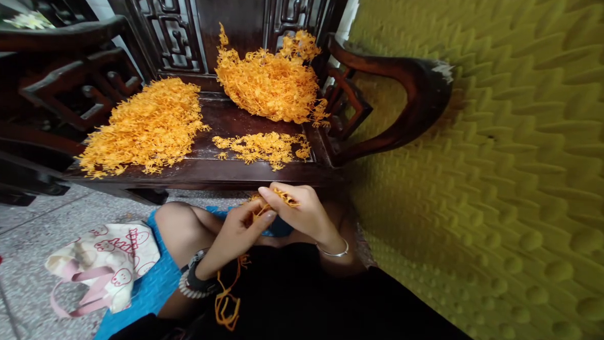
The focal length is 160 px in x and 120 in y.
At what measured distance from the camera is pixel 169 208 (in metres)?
0.438

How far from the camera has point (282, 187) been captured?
20.8 cm

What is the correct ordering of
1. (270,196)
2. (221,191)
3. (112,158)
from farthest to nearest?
(221,191), (112,158), (270,196)

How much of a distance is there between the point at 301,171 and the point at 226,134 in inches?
9.89

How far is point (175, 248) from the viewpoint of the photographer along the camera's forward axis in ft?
1.240

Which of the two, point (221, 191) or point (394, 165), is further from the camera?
point (221, 191)

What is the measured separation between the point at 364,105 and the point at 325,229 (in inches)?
11.77

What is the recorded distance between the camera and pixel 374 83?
420 mm

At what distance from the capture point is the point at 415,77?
23.5cm

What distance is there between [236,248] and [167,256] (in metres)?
0.477

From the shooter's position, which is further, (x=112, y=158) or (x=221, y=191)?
(x=221, y=191)

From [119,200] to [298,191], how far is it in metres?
0.767

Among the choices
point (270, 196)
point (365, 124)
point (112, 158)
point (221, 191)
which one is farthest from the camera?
point (221, 191)

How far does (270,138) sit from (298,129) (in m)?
0.136

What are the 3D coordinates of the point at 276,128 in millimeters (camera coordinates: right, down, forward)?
(-79, -168, 483)

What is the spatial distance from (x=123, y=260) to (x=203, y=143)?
45.9 centimetres

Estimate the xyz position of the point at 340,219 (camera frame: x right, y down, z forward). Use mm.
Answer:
(124, 226, 603)

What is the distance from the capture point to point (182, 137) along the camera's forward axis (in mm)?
320

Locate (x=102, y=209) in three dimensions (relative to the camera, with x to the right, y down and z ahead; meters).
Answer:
(-0.739, 0.199, 0.454)

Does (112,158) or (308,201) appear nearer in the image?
(308,201)

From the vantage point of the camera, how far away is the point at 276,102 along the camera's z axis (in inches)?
16.76

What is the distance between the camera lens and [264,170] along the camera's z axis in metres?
0.367

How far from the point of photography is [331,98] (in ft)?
1.468
